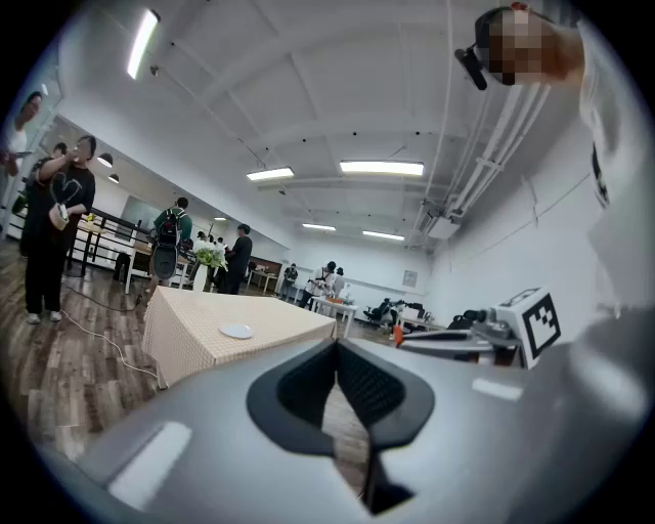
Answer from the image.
<question>Depth order question: does the point at x=419, y=132 come after the point at x=333, y=239 going away from the camera?
Options: No | Yes</question>
<answer>No</answer>
<question>Need depth of the point at x=435, y=313 from the camera.
Options: 1.80 m | 3.56 m</question>
<answer>3.56 m</answer>
<question>Which is nearer to the camera, would you say: the point at x=389, y=146 or the point at x=231, y=165?
Options: the point at x=231, y=165 | the point at x=389, y=146</question>
<answer>the point at x=389, y=146</answer>
<question>What's nearer the camera in this picture, the point at x=318, y=193 or the point at x=345, y=175?
Options: the point at x=318, y=193 | the point at x=345, y=175</question>
<answer>the point at x=345, y=175</answer>
<question>How far is it from the point at x=318, y=193 over to the point at x=389, y=146?
Options: 0.49 m | 1.07 m | 5.14 m | 2.35 m</question>
<answer>2.35 m</answer>
<question>What's the straight distance from the point at x=231, y=165 over to the point at x=419, y=132?
Options: 4.44 m | 3.00 m | 2.03 m | 6.56 m</question>
<answer>4.44 m</answer>
